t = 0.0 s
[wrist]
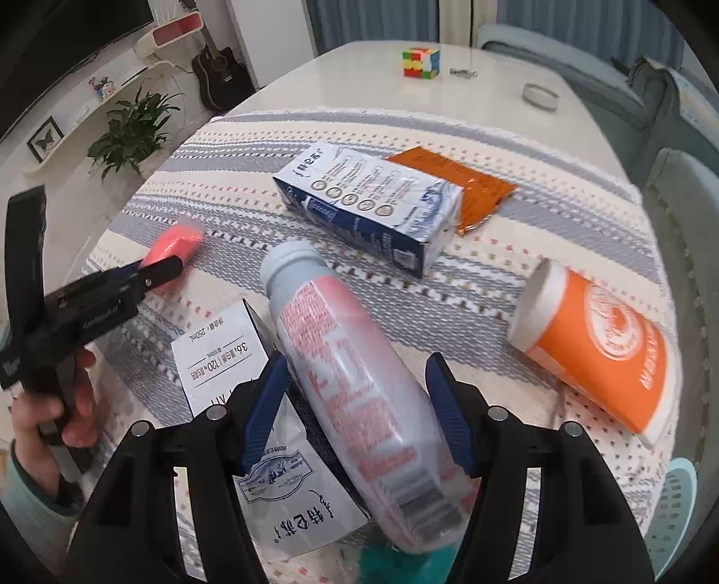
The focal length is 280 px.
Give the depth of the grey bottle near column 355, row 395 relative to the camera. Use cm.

9.5

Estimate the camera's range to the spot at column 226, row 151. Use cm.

30.6

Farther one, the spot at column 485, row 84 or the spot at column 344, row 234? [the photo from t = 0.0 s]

spot at column 485, row 84

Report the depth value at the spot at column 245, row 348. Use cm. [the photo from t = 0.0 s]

12.6

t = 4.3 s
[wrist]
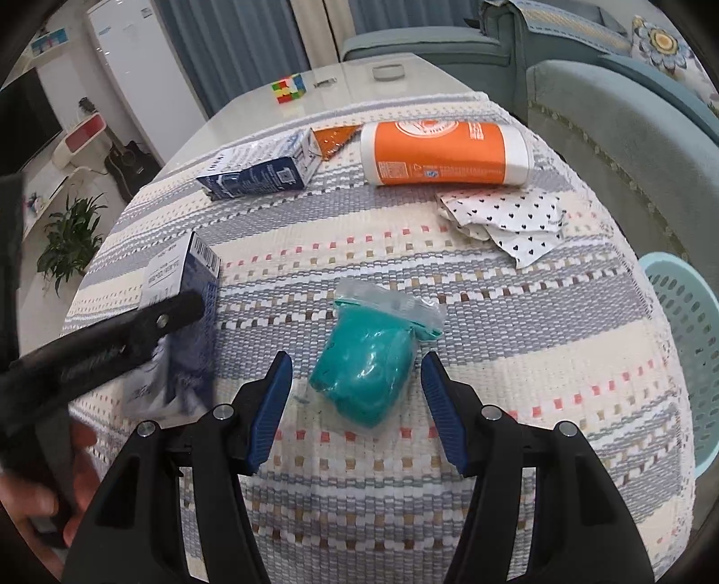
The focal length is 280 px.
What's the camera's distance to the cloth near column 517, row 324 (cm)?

12.5

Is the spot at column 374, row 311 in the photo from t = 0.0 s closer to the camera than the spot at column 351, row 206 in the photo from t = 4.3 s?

yes

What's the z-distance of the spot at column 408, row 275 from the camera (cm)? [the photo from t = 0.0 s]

17.6

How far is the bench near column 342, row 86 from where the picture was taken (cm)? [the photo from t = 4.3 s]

47.3

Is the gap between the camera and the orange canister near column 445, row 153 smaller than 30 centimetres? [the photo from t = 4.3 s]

yes

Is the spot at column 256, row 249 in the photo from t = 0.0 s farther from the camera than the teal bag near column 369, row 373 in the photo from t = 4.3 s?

yes

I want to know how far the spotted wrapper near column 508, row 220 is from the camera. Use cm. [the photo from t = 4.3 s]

14.4

